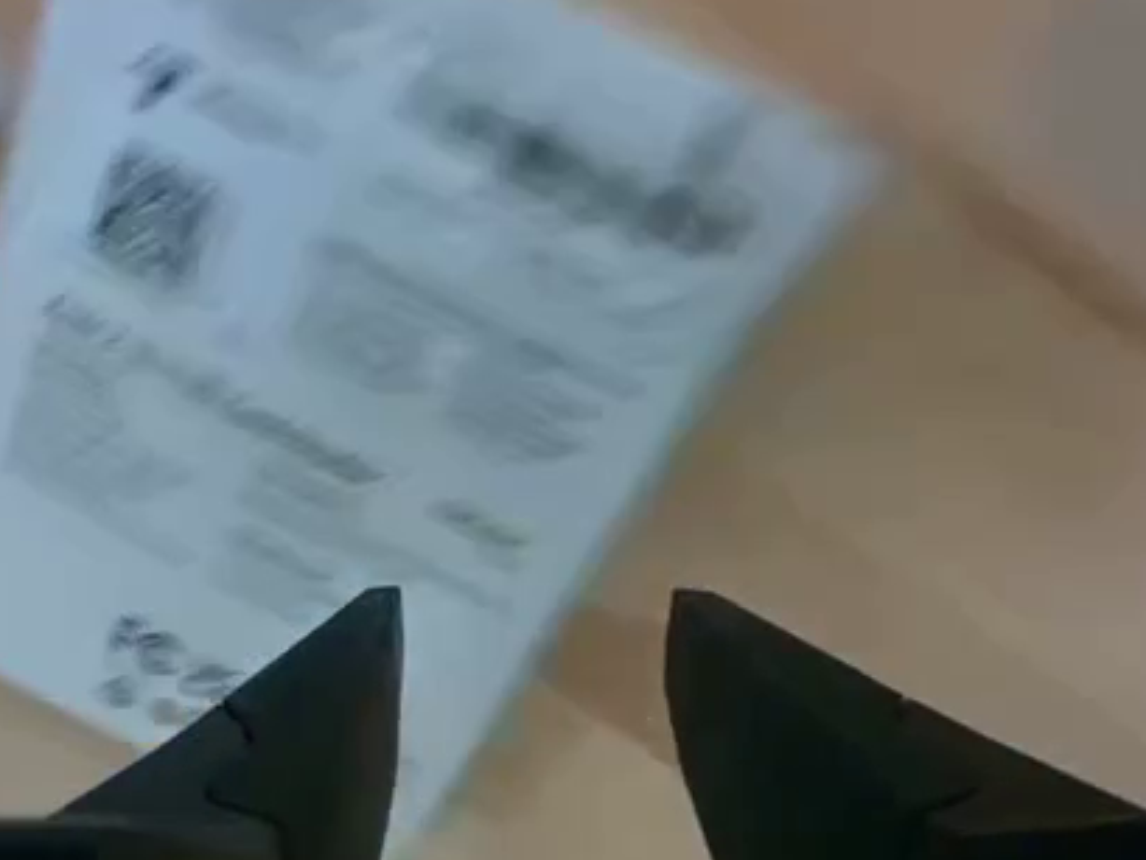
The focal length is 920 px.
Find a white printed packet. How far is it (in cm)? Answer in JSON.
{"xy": [407, 231], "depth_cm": 11.8}
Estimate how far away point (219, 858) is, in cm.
4.7
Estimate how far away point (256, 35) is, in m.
0.112
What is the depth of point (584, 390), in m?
0.122
